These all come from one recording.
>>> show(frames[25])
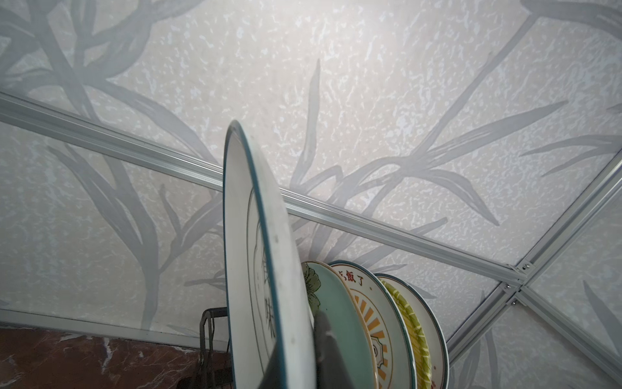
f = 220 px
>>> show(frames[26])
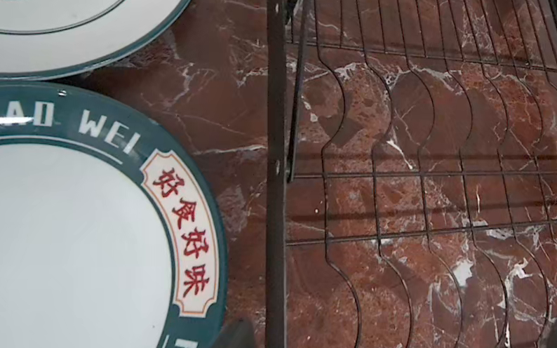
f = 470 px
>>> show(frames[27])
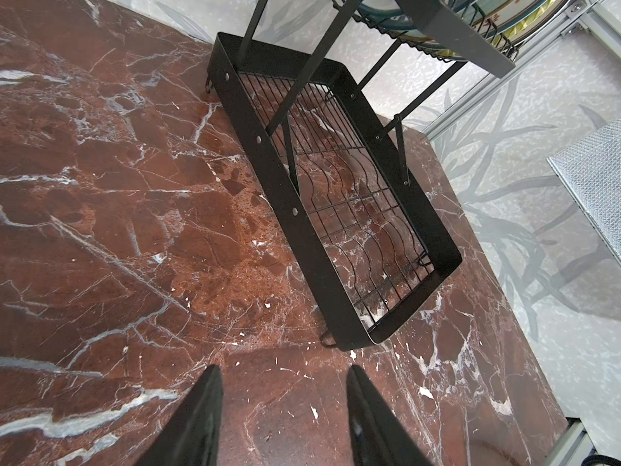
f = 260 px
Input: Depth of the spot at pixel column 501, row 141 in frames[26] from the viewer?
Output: The spot at pixel column 501, row 141 in frames[26] sits 37.1cm from the camera.
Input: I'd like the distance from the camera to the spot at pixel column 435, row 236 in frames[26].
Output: The picture puts the spot at pixel column 435, row 236 in frames[26] at a depth of 33.8cm.
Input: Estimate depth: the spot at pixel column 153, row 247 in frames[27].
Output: As far as I can tell, the spot at pixel column 153, row 247 in frames[27] is 24.7cm from the camera.
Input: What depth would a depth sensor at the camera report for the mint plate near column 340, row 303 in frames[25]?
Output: The picture puts the mint plate near column 340, row 303 in frames[25] at a depth of 23.5cm.
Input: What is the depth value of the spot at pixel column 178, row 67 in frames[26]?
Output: Looking through the camera, the spot at pixel column 178, row 67 in frames[26] is about 33.4cm away.
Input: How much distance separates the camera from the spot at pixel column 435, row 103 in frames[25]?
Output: The picture puts the spot at pixel column 435, row 103 in frames[25] at a depth of 37.4cm.
